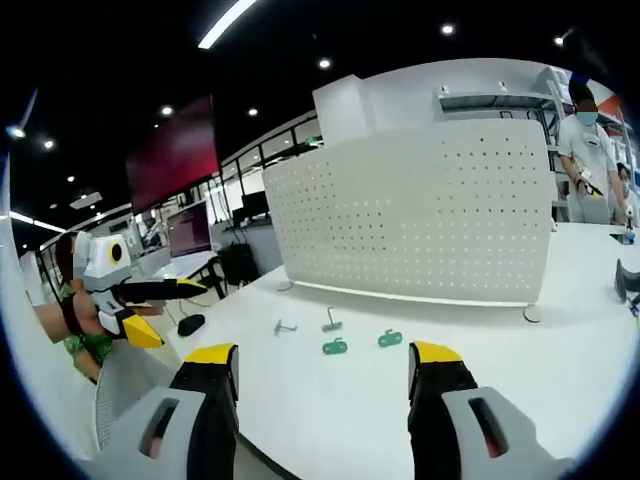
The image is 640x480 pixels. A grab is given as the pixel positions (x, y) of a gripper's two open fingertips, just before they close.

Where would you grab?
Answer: [[368, 347], [410, 334]]

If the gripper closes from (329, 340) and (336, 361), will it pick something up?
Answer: Yes

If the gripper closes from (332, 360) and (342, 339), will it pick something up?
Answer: Yes

